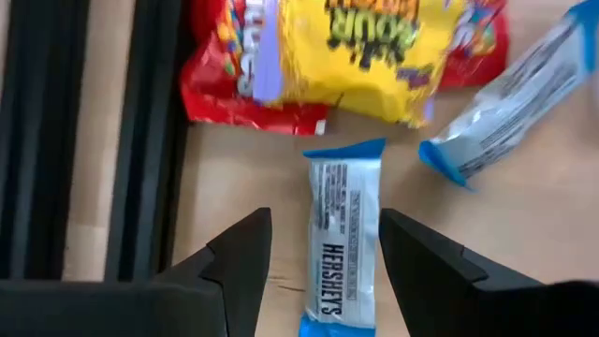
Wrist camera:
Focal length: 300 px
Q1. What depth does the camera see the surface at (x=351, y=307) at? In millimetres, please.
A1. 123

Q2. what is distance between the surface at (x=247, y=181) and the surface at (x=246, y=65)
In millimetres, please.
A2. 50

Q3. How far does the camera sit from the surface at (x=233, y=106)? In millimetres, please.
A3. 124

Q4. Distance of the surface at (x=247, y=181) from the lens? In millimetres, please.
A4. 138

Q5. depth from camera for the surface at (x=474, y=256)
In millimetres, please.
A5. 70

